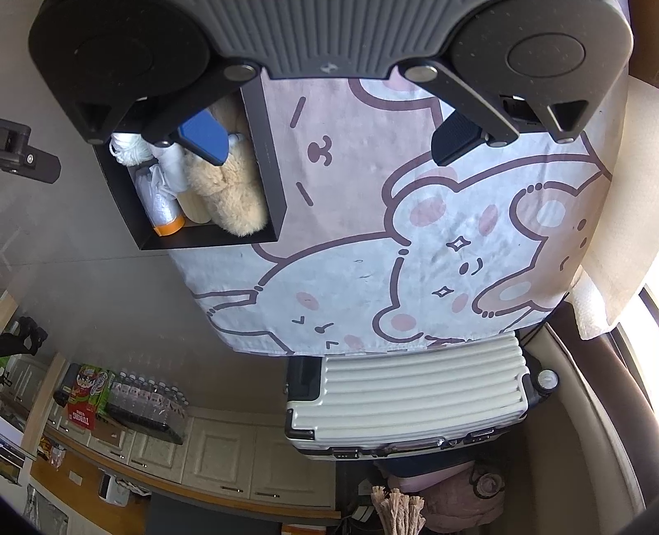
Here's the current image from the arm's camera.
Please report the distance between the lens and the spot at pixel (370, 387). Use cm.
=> approximately 52.4 centimeters
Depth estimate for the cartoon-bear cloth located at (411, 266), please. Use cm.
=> approximately 44.5 centimeters
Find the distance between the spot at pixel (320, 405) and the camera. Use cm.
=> approximately 50.8 centimeters
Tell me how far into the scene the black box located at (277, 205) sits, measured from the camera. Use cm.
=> approximately 33.8 centimeters
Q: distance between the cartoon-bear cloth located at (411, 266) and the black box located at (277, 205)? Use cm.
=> approximately 22.3 centimeters
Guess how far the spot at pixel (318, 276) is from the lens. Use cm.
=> approximately 45.9 centimeters
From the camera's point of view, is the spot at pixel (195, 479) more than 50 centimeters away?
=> yes
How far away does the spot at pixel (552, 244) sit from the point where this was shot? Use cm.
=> approximately 42.1 centimeters
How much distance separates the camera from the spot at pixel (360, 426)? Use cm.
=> approximately 46.2 centimeters
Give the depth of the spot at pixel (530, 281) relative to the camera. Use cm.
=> approximately 47.2 centimeters
